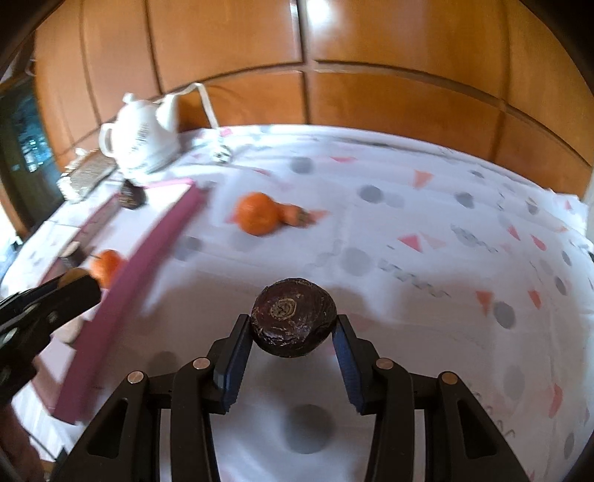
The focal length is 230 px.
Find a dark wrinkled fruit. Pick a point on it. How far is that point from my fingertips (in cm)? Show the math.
Where the fingertips would meet: at (293, 322), depth ≈ 12.9 cm
Dark wrinkled fruit: at (293, 313), depth ≈ 10.6 cm
Forward = object depth - fingertip depth = 10.6 - 12.9 = -2.3 cm
Right of the fingertips ≈ 0.0 cm
Down from the fingertips ≈ -1.1 cm
Straight-line distance = √(forward² + right² + down²) = √((-2.3)² + 0.0² + (-1.1)²) = 2.5 cm
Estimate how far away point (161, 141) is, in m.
0.360
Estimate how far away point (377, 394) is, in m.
0.063
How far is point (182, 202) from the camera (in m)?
0.232
